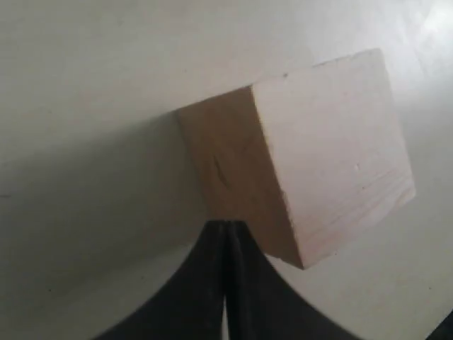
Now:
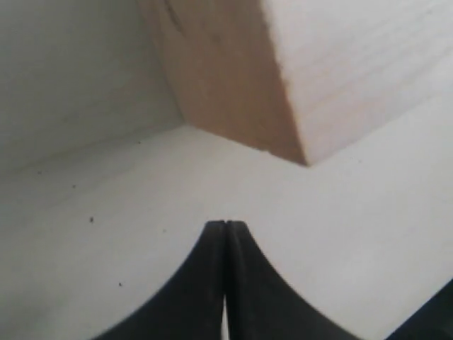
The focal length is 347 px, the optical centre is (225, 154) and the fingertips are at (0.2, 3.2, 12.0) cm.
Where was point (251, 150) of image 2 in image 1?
[270, 257]
